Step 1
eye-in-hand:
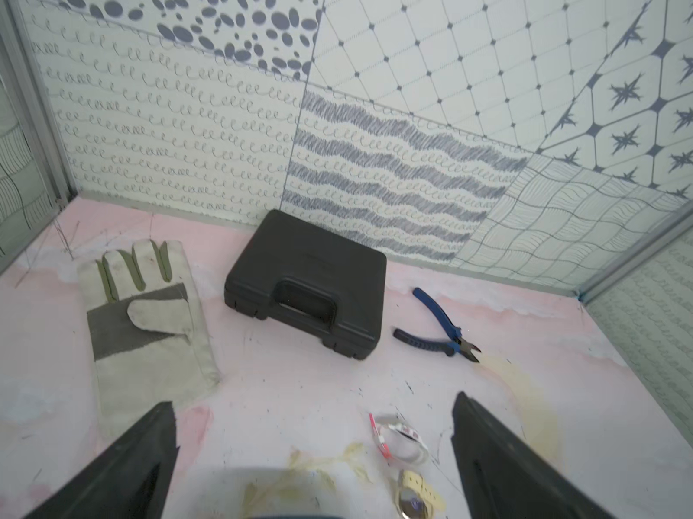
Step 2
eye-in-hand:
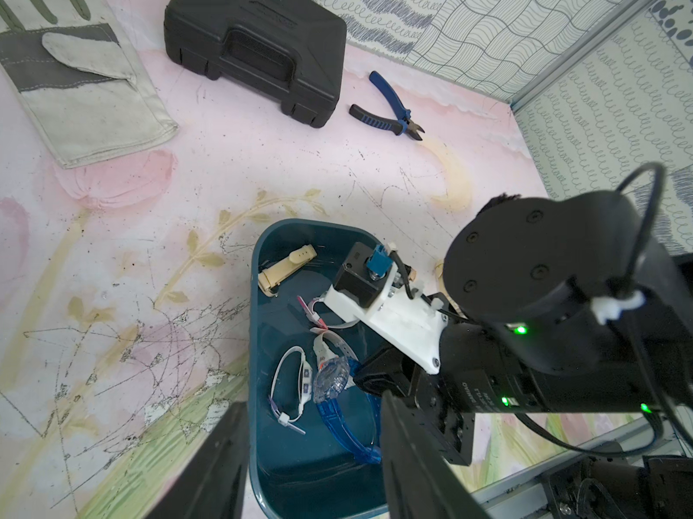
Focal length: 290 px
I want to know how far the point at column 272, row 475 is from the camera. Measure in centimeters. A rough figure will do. About 26 cm.
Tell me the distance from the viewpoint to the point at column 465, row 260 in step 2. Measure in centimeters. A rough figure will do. About 15 cm.
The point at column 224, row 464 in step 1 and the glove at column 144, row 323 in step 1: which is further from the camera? The glove at column 144, row 323 in step 1.
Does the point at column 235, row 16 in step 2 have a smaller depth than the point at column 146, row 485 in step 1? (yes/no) No.
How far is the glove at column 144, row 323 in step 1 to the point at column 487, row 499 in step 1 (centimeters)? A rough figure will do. About 41 cm.
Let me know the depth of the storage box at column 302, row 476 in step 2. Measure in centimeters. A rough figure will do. About 28 cm.
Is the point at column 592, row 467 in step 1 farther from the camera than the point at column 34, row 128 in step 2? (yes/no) Yes.
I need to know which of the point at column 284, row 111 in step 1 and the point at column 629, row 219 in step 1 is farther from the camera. The point at column 629, row 219 in step 1.
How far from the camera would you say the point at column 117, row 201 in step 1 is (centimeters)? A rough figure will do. About 50 cm.
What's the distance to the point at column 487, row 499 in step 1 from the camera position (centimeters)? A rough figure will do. About 9 cm.
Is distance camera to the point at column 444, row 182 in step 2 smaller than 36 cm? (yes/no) No.
